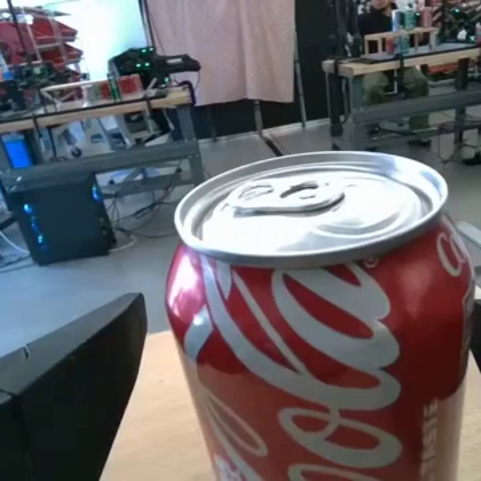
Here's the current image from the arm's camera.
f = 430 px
How far is it from the fingertips to the red Coca-Cola can at (321, 334)?
4.2 centimetres

